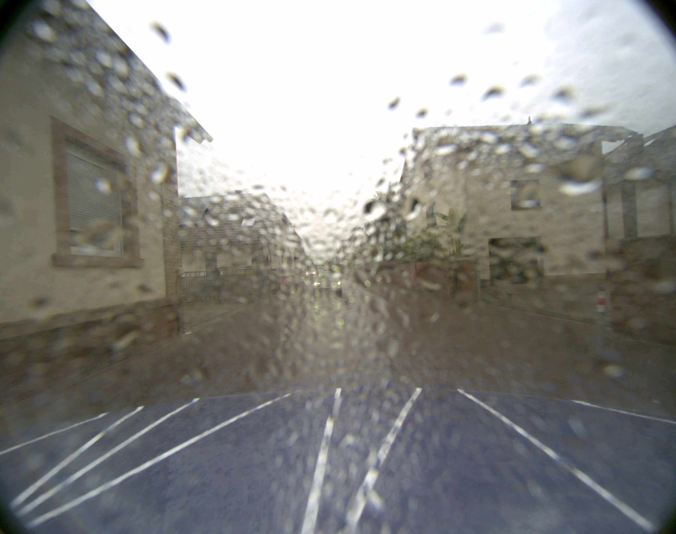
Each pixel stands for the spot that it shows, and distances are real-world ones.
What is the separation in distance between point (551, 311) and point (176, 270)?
10192 millimetres

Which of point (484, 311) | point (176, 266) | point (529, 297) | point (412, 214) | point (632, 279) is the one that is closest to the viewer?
point (632, 279)

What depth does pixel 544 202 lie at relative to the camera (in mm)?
10533

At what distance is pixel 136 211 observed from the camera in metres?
4.66

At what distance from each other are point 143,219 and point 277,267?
12.6 meters

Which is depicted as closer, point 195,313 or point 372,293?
point 195,313

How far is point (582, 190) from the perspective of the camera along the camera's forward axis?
10.6m

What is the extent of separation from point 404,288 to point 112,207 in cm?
1393

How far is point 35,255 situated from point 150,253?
192cm

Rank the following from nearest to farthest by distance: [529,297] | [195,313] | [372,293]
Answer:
1. [529,297]
2. [195,313]
3. [372,293]

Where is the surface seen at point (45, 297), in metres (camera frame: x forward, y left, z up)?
(3.12, 3.86, -0.36)

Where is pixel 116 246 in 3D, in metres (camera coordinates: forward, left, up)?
(4.33, 4.07, 0.43)

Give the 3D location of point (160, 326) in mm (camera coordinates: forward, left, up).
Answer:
(5073, 3825, -1205)

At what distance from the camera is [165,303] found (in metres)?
5.26

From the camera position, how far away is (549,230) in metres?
10.5

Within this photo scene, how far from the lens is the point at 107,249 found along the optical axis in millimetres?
4258

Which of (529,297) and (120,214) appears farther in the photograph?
(529,297)

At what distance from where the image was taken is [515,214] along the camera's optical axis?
1046cm

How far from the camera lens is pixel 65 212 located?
3.52 m

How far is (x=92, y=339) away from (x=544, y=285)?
1467 cm

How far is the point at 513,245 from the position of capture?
10.8 m

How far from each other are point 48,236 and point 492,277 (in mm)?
13293
